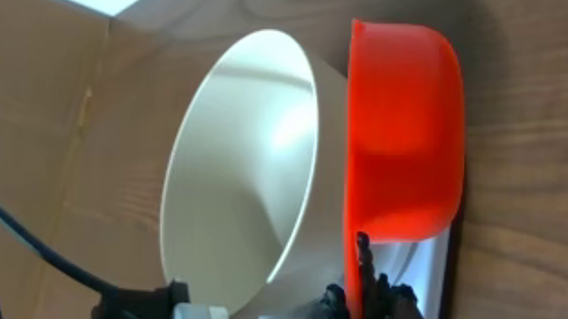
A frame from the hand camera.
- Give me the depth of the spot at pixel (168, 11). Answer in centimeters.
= 83.2
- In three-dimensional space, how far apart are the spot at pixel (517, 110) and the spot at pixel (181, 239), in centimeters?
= 22.3
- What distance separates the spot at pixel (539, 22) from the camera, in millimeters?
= 307
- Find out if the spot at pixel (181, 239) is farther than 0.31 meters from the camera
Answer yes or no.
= yes
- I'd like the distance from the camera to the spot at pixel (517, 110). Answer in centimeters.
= 30.6
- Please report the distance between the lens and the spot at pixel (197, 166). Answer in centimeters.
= 40.9
